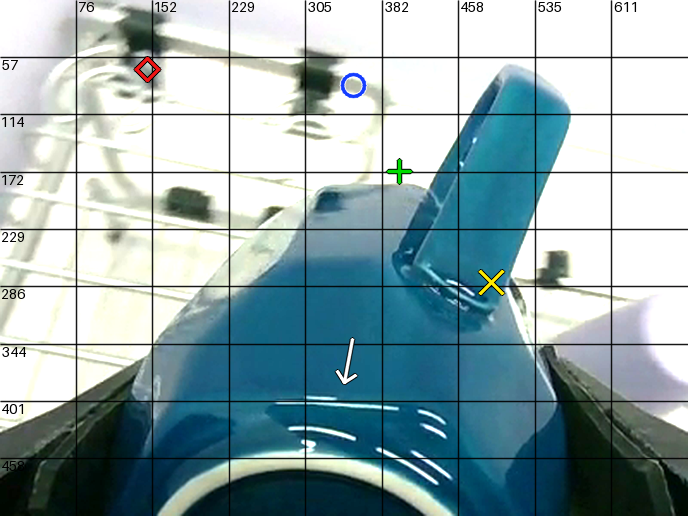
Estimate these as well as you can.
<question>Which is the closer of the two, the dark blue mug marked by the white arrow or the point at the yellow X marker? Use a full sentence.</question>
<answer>Looking at the dark blue mug marked by the white arrow and the point at the yellow X marker, the camera sits closer to the dark blue mug marked by the white arrow.</answer>
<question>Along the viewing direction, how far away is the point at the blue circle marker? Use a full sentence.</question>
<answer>From the lens, the point at the blue circle marker is about 30.9 cm away.</answer>
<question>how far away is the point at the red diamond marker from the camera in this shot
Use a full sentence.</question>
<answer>From the viewpoint of this photo, the point at the red diamond marker is 30.7 cm away.</answer>
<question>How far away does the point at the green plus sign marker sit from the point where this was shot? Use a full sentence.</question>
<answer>The scene depth at the point at the green plus sign marker is 57.1 cm.</answer>
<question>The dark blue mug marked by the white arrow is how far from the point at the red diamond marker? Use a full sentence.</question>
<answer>Measured in 3D, the distance from the point at the red diamond marker to the dark blue mug marked by the white arrow is 26.0 cm.</answer>
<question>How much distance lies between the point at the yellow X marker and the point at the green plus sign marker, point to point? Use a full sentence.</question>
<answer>Measured in 3D, the distance from the point at the yellow X marker to the point at the green plus sign marker is 47.2 cm.</answer>
